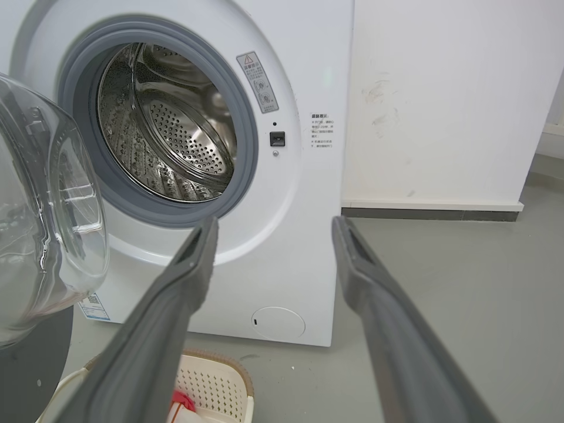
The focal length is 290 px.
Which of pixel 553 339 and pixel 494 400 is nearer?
pixel 494 400

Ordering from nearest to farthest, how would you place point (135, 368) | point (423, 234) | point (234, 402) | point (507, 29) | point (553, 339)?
point (135, 368), point (234, 402), point (553, 339), point (507, 29), point (423, 234)

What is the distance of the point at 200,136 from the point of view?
0.833 m

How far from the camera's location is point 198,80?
75.8 centimetres

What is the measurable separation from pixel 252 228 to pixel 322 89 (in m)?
0.258

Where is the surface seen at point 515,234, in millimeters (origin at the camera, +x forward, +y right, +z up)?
(997, 783, -78)

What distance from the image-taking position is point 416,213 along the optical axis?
3.630 feet

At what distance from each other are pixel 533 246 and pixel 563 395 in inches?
20.51

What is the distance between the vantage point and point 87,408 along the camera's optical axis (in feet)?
0.171

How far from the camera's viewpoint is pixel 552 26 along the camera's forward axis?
761mm

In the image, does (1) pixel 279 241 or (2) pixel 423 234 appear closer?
(1) pixel 279 241

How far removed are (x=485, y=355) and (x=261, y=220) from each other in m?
0.575

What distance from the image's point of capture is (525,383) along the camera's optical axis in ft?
1.903

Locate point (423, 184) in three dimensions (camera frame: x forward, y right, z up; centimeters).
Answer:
(104.6, 49.4, 9.7)

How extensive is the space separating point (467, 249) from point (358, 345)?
0.534 meters

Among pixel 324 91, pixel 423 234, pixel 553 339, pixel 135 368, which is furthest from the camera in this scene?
pixel 423 234

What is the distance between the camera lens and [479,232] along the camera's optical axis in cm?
102.0

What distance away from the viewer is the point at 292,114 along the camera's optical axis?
408mm

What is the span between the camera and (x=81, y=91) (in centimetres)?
46.3

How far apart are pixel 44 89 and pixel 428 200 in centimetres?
112.1

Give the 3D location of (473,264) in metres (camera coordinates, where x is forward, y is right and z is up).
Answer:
(0.885, 0.569, -0.158)

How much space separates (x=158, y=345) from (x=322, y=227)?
0.420 m
